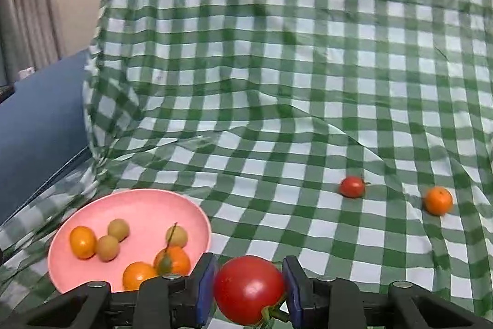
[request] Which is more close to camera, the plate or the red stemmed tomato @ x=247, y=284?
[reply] the red stemmed tomato
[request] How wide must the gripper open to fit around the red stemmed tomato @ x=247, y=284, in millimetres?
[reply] 26 mm
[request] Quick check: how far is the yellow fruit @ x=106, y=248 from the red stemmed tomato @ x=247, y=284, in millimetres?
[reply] 292 mm
